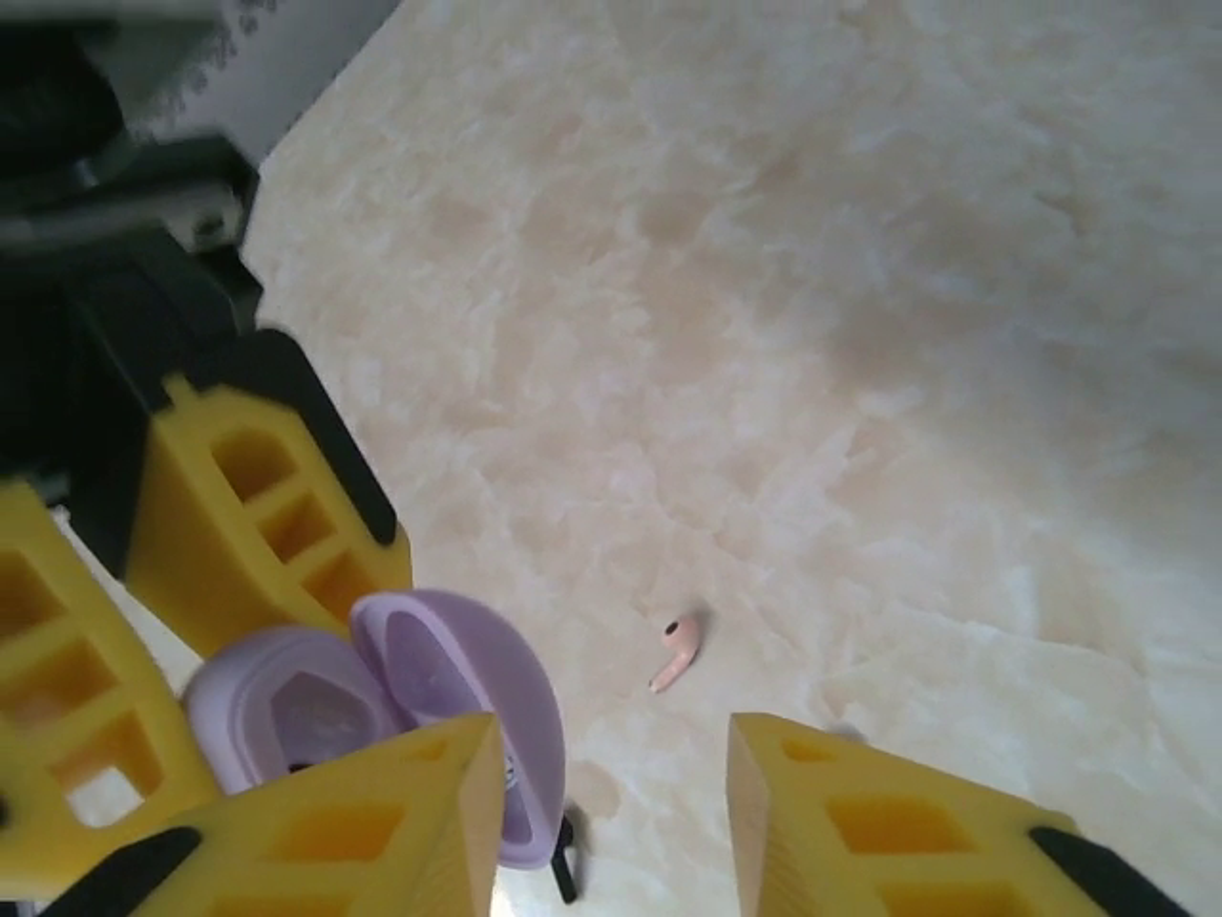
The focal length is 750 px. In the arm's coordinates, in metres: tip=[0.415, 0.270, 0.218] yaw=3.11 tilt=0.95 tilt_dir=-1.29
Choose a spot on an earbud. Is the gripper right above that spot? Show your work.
Earbud: at (680, 635)
Going straight down, the gripper lands at: (843, 789)
Error right in the picture ~ -0.054 m
Error up in the picture ~ 0.057 m
Picture right, in the arm's axes = (cos(yaw), sin(yaw)) = (cos(3.11), sin(3.11)) = (-1.000, 0.032)
Picture up, in the arm's axes = (-sin(yaw), cos(yaw)) = (-0.032, -1.000)
Move = error right * picture right + error up * picture up = -0.054 * (-1.000, 0.032) + 0.057 * (-0.032, -1.000) = (0.052, -0.059) m
New position = tip + move = (0.415, 0.270) + (0.052, -0.059) = (0.467, 0.211) m
Length of the move = sqrt(0.052**2 + (-0.059)**2) = 0.079 m
Lined up (within 0.02 m)? 0.079 >= 0.02, so no
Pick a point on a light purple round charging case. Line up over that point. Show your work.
Light purple round charging case: at (447, 658)
Going straight down, the gripper lands at: (843, 789)
Error right in the picture ~ -0.023 m
Error up in the picture ~ 0.012 m
Picture right, in the arm's axes = (cos(yaw), sin(yaw)) = (cos(3.11), sin(3.11)) = (-1.000, 0.032)
Picture up, in the arm's axes = (-sin(yaw), cos(yaw)) = (-0.032, -1.000)
Move = error right * picture right + error up * picture up = -0.023 * (-1.000, 0.032) + 0.012 * (-0.032, -1.000) = (0.023, -0.013) m
New position = tip + move = (0.415, 0.270) + (0.023, -0.013) = (0.438, 0.257) m
Length of the move = sqrt(0.023**2 + (-0.013)**2) = 0.026 m
Lined up to begin with (within 0.02 m)? 0.026 >= 0.02, so no
